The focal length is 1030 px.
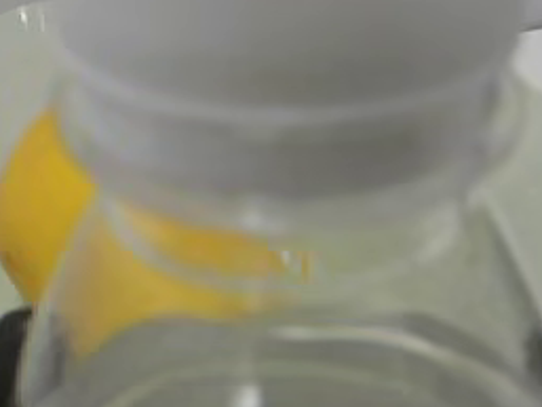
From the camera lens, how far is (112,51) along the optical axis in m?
0.30

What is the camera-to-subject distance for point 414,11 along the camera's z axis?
1.243 ft

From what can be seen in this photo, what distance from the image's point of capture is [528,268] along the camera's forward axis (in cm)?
24.2

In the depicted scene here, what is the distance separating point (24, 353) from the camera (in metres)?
0.11

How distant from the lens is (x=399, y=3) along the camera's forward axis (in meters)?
0.38

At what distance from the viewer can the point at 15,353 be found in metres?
0.11
